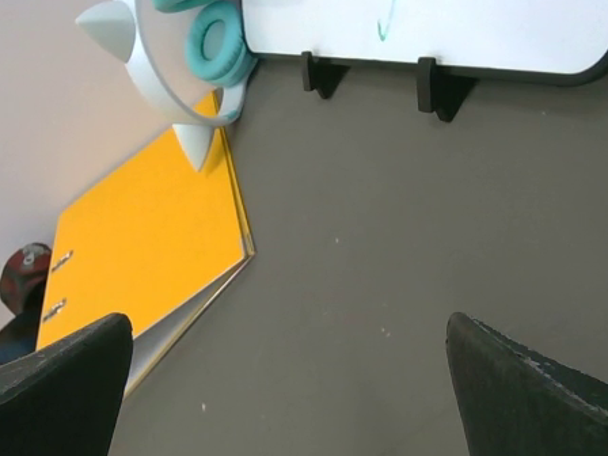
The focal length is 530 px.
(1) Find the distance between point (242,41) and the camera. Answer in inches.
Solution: ~22.2 in
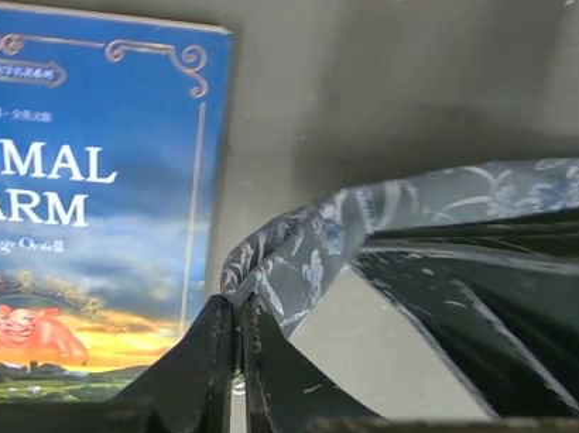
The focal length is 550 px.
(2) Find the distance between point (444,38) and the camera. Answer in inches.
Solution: ~8.0 in
